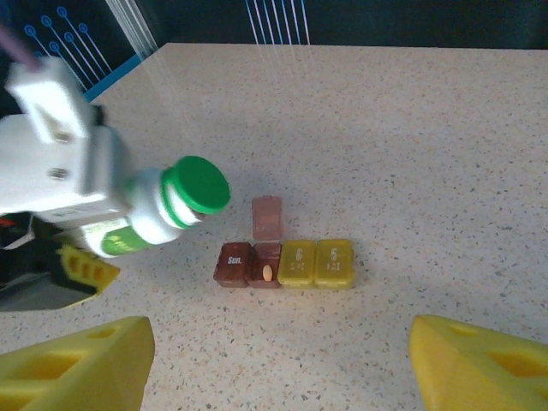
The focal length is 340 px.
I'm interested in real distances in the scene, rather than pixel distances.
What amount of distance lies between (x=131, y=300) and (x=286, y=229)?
165 millimetres

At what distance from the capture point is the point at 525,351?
69mm

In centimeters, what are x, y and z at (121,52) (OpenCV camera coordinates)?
(-35.2, -35.7, 75.9)

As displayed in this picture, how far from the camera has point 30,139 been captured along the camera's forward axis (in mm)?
156

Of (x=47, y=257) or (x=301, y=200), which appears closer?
(x=47, y=257)

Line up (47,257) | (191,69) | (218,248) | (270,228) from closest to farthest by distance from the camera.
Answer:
1. (47,257)
2. (270,228)
3. (218,248)
4. (191,69)

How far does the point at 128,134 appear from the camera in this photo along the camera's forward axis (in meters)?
0.532

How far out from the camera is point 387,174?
0.342 meters

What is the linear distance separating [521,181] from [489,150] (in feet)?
0.151

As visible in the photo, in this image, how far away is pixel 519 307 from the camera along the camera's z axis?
232 mm

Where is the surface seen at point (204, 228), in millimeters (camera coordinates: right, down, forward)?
(-76, 21, 358)

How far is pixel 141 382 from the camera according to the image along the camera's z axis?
0.087m

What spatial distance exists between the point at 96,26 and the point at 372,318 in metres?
0.788

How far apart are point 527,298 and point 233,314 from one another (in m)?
0.221

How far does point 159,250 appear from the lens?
1.163ft

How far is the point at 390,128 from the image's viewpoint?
1.257 ft

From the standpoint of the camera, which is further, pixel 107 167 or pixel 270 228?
pixel 270 228

